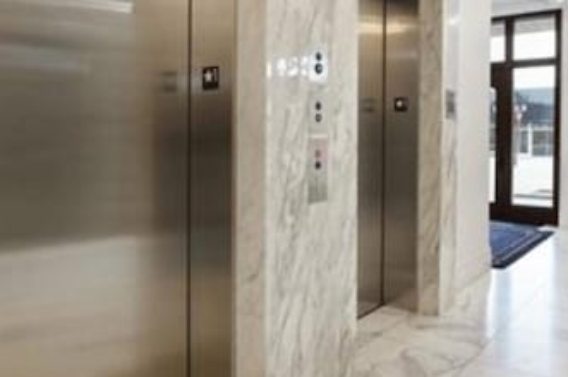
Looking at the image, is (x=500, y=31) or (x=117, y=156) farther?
(x=500, y=31)

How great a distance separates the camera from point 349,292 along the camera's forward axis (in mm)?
3124

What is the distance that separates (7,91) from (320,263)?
163 cm

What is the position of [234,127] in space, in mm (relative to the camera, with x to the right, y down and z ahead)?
(-229, -293, 2550)

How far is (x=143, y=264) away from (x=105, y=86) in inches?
32.3

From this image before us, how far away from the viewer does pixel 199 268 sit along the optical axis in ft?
8.98

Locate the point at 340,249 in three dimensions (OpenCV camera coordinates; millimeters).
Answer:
(322, 330, 3019)

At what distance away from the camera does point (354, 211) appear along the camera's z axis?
10.3 feet

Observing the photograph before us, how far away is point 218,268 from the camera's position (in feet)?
8.99

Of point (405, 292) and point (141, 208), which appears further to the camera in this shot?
point (405, 292)

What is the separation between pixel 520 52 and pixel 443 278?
213 inches

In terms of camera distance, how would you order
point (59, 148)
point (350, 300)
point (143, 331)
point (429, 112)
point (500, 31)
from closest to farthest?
point (59, 148), point (143, 331), point (350, 300), point (429, 112), point (500, 31)

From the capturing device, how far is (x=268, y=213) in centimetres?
248

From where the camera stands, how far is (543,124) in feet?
26.2

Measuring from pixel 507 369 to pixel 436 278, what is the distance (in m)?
1.01

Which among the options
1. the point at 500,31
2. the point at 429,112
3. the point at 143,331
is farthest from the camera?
the point at 500,31

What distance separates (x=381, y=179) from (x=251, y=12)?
212 centimetres

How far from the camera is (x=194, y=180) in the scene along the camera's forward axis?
8.83 ft

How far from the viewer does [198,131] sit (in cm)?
266

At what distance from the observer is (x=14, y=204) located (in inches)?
82.3

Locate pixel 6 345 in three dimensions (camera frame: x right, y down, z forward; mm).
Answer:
(-1021, 570, 2164)

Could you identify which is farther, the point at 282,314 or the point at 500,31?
the point at 500,31

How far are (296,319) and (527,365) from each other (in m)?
1.54
